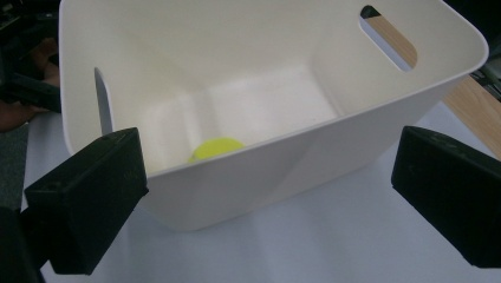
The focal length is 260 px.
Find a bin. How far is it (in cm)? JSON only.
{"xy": [284, 136], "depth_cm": 12.5}
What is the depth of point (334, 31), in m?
0.30
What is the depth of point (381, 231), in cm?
24.6
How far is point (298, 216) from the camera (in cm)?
25.3
